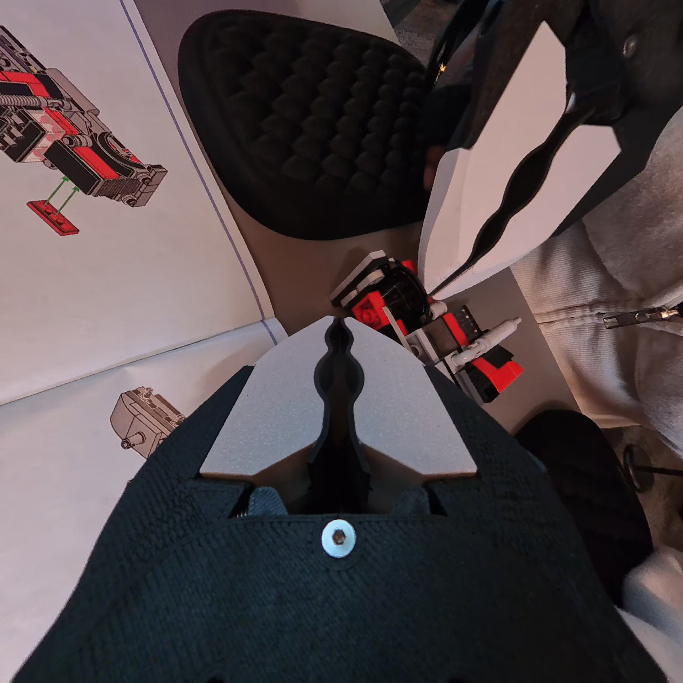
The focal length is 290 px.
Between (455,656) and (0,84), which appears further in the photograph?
(0,84)

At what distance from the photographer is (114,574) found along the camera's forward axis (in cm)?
4.8

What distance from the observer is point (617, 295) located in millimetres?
197

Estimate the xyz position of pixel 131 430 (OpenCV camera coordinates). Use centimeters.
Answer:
(-7.5, 3.2, 10.2)

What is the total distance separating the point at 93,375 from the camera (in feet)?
0.332

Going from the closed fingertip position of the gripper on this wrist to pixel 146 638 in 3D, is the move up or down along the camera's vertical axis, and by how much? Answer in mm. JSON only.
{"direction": "down", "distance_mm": 50}

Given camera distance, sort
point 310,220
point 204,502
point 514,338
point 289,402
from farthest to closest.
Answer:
point 514,338 → point 310,220 → point 289,402 → point 204,502

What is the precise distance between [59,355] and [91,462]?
0.125ft

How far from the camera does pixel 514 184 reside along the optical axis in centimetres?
12.4

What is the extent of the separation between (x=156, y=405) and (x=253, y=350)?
41 millimetres

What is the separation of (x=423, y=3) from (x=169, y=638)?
267.0cm

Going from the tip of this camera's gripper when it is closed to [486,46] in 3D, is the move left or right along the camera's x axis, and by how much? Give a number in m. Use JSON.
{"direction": "right", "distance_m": 0.048}

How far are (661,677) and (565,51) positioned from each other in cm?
16.1

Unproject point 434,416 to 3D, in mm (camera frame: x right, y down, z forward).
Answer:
(25, 20, 77)

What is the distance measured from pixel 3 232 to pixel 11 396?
0.189 ft

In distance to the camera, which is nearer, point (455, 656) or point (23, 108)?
point (455, 656)

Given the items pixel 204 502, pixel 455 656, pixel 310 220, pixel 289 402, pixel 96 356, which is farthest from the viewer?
pixel 310 220

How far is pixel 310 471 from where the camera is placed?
0.072 metres

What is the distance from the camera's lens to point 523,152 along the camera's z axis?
107mm

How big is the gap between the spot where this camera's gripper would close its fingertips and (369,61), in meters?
0.170

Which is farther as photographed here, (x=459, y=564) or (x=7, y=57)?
(x=7, y=57)

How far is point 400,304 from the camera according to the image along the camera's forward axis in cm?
13.1

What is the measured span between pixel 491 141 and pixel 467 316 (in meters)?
0.069

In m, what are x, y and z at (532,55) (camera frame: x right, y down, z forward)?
(0.063, -0.094, 0.094)

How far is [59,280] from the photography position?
0.103 metres

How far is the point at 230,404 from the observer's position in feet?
0.265

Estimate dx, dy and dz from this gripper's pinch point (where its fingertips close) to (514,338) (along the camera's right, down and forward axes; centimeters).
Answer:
(12.8, 0.7, 6.7)
